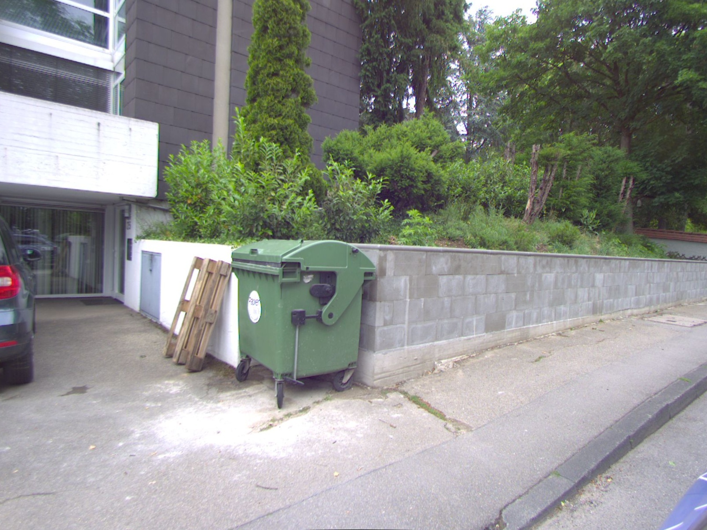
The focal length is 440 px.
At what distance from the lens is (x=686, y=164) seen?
1758 cm

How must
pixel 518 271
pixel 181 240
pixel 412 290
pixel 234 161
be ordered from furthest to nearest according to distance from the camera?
pixel 181 240, pixel 518 271, pixel 234 161, pixel 412 290

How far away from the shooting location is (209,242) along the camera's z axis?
580cm

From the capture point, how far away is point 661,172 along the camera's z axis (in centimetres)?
1727

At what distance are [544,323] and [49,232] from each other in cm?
1007

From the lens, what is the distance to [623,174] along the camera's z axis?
15430 mm

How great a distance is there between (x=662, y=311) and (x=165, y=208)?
35.8 ft

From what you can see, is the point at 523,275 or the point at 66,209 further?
the point at 66,209

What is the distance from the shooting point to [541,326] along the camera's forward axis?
6678 millimetres

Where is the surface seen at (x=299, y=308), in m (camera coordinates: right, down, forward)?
(-0.46, 0.36, 3.80)

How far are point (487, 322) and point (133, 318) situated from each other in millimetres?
5780

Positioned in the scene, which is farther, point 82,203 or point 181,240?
point 82,203

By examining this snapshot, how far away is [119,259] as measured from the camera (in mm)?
9858

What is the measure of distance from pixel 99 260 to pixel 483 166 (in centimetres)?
998

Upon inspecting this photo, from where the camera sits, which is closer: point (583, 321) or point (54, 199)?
point (583, 321)

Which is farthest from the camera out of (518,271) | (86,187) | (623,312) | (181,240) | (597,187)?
(597,187)

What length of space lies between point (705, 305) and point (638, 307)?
11.6ft

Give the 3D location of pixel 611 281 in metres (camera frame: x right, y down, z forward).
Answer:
(4.99, 0.30, 8.41)

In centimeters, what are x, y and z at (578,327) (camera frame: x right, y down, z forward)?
(376, 102, 727)

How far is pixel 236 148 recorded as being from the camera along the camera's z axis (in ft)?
17.4

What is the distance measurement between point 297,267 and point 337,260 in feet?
1.30

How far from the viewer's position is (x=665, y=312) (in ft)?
31.7

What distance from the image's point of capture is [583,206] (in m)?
12.9
